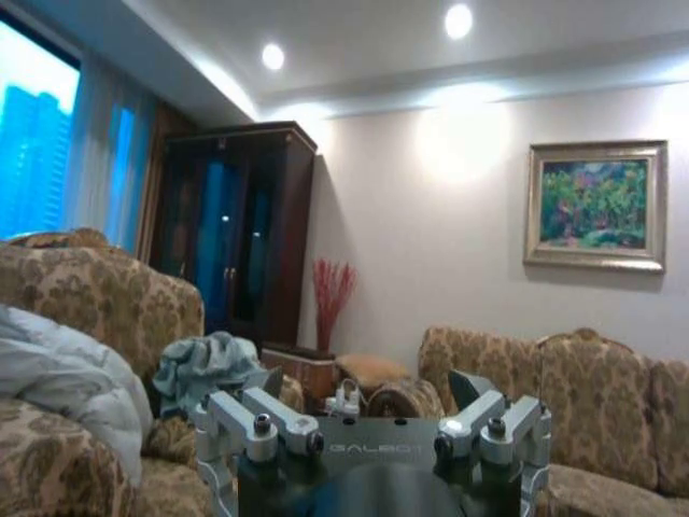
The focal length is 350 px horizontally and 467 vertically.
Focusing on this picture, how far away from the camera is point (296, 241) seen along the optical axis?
124.22 inches

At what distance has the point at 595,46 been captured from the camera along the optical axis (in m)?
2.496

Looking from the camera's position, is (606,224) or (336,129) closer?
(606,224)

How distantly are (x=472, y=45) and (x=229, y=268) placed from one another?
2.417 meters

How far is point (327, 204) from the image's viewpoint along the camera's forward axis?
3.271 metres

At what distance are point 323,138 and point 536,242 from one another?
1990mm

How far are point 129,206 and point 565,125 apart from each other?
3.904 metres

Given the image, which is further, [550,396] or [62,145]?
[62,145]

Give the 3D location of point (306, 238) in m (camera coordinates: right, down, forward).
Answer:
(-0.396, -0.158, 3.276)

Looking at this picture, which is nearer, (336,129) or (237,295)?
(237,295)

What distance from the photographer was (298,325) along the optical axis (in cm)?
322.8

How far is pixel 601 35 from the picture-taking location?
94.59 inches

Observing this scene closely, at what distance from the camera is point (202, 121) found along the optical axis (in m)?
3.875

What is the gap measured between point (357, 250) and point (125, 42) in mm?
2287

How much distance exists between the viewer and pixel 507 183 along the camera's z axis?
265.1 cm

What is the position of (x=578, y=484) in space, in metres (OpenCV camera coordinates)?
(1.100, 0.801, 1.653)

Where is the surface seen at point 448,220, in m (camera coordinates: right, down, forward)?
(0.797, -0.245, 2.797)

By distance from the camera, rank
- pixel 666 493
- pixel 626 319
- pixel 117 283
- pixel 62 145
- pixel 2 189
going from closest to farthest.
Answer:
pixel 117 283 → pixel 666 493 → pixel 626 319 → pixel 2 189 → pixel 62 145

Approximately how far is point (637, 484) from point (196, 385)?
224.2cm

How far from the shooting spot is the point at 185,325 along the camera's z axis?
5.722 ft

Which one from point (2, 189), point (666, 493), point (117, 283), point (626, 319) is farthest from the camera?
point (2, 189)

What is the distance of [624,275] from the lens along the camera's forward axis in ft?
7.512

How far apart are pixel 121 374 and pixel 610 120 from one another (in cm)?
307.0
